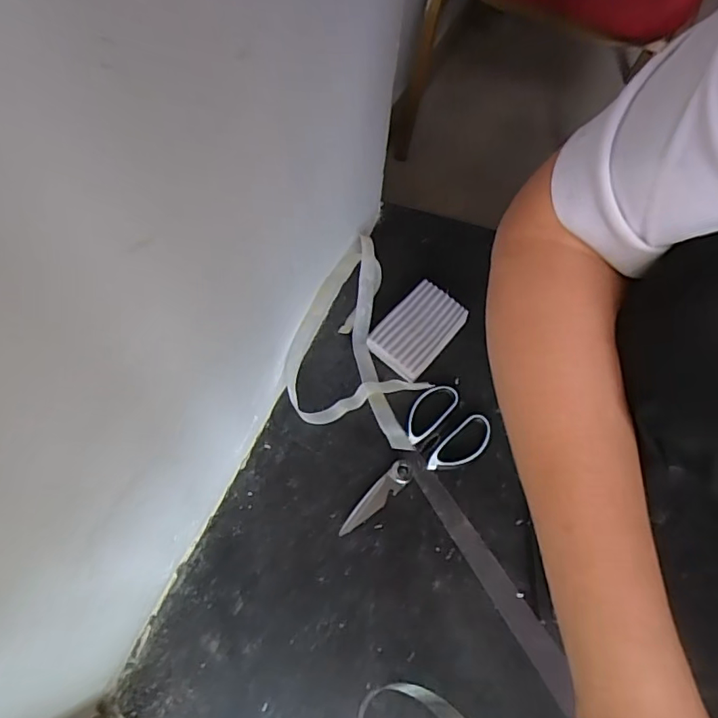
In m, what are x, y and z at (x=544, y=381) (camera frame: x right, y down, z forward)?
(0.089, 0.011, 0.249)

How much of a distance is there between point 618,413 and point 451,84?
122.5 cm

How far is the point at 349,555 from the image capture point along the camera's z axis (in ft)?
1.713

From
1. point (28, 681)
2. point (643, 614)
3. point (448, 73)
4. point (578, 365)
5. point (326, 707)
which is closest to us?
point (643, 614)

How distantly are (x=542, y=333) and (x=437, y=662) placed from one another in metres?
0.381

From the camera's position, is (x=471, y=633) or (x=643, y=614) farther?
(x=471, y=633)

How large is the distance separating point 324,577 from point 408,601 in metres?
0.086

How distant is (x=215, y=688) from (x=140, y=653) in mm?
77

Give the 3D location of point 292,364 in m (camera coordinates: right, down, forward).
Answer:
(-0.070, 0.006, 0.549)

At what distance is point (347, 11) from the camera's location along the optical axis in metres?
0.519

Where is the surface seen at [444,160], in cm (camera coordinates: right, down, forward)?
(20.9, -48.8, 127.8)

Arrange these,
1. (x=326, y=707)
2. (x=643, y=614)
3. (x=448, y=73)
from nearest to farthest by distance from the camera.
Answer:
(x=643, y=614) < (x=326, y=707) < (x=448, y=73)

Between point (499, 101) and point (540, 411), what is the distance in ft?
4.268

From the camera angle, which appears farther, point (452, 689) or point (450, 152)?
point (450, 152)

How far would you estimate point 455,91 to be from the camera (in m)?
1.257

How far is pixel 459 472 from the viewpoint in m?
0.554

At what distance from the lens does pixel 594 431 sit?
9.46 inches

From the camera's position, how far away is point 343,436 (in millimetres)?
571

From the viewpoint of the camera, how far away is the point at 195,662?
1.576ft

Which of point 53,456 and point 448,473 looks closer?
point 53,456

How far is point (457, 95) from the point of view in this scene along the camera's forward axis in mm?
1263

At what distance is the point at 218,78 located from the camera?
22.20 inches

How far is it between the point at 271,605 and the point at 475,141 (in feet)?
3.918
